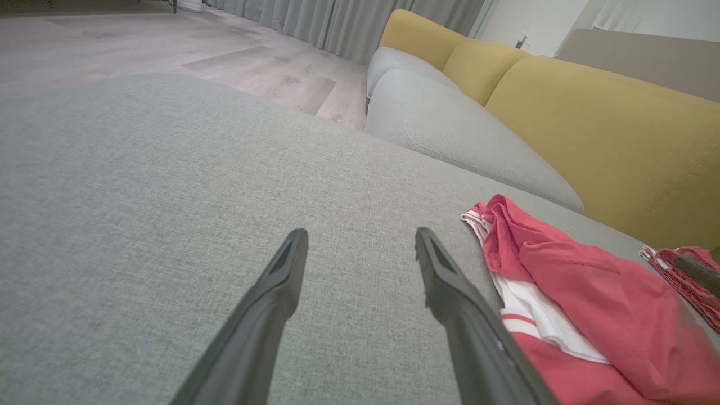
- depth reading for the garment at pixel (590, 298): 199 mm.
- depth gap the point at (606, 333) vs the point at (446, 378): 30 mm.
- depth at the point at (537, 352): 168 mm.
- depth reading for the point at (357, 92): 2149 mm.
